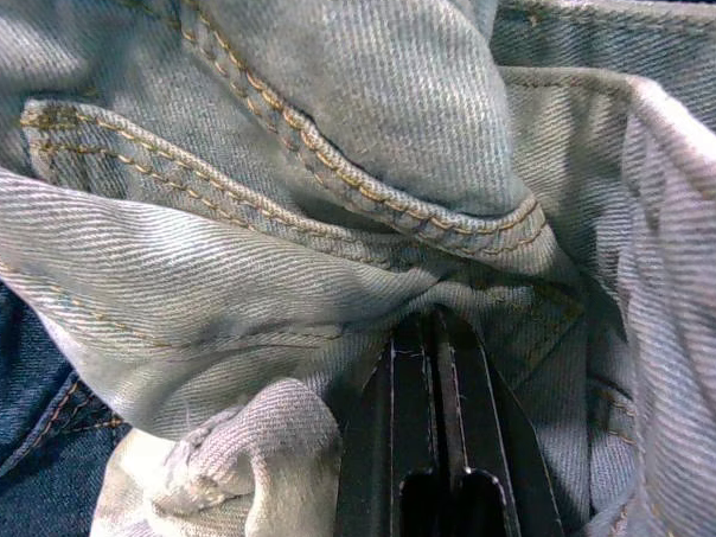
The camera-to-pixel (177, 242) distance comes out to 7.7 cm.
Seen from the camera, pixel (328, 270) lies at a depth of 9.0 cm.
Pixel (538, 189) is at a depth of 8.3 cm.
